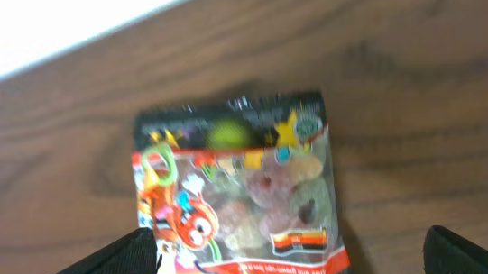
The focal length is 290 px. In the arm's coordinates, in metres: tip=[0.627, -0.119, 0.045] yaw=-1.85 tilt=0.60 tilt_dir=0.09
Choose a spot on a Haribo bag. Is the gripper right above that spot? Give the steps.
Haribo bag: pixel (231, 158)
Going straight down, the gripper lands at: (303, 233)
Error right in the picture ≈ -0.035 m
Error up in the picture ≈ 0.033 m
Picture right, in the arm's axes = (cos(yaw), sin(yaw)) = (cos(-1.85), sin(-1.85)) = (-0.276, -0.961)
Picture up, in the arm's axes = (-sin(yaw), cos(yaw)) = (0.961, -0.276)
Move = error right × picture right + error up × picture up = -0.035 × (-0.276, -0.961) + 0.033 × (0.961, -0.276) = (0.041, 0.025) m
Goal = tip + move = (0.627, -0.119) + (0.041, 0.025) = (0.668, -0.094) m
Length of the move = √(0.041² + 0.025²) = 0.048 m
Lined up (within 0.02 m)? 0.048 ≥ 0.02, so no
